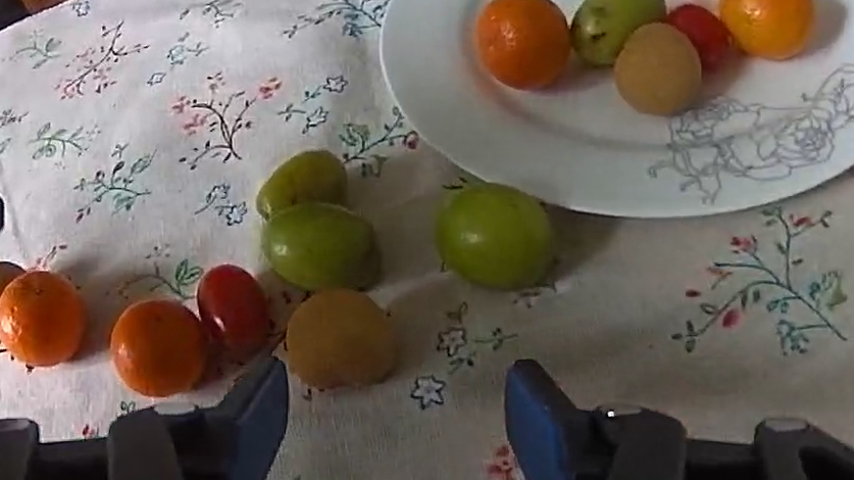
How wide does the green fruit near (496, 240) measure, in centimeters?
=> 3.2 centimeters.
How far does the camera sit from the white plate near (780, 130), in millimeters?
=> 211 millimeters.
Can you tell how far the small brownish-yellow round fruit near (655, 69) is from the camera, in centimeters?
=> 22.3 centimeters.
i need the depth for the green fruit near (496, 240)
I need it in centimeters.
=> 19.9 centimeters.
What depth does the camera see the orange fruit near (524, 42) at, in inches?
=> 9.5 inches.
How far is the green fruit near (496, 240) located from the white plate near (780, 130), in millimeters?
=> 98 millimeters.
